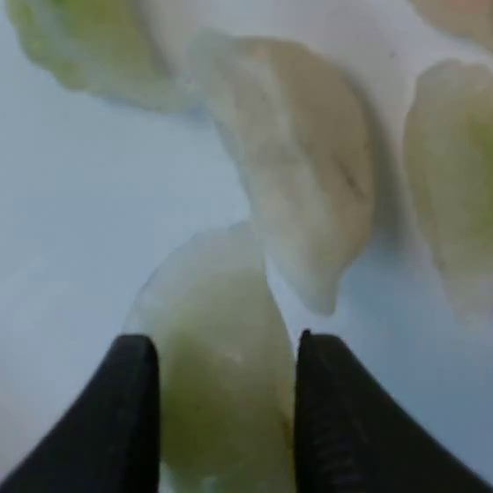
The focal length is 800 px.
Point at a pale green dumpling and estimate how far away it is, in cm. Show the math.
Position in the image: (470, 119)
Edges: (468, 66), (473, 315)
Size in the image = sqrt((473 - 468)^2 + (315 - 66)^2) = 249 px
Real size: about 5.7 cm
Depth = focal length * real size / size in the image = 800 * 5.7 / 249 = 18.3 cm
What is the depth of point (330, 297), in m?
0.184
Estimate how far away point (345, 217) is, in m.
0.171
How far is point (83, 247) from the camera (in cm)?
20.0
